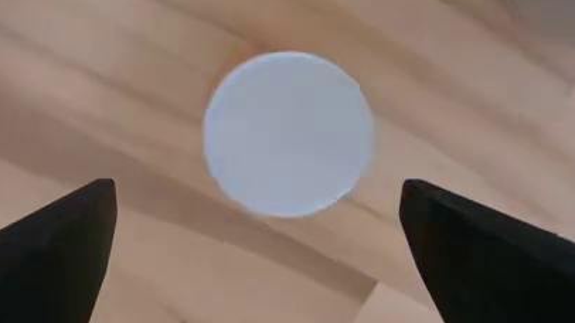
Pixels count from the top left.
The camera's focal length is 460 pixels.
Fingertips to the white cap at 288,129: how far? 0.025 meters
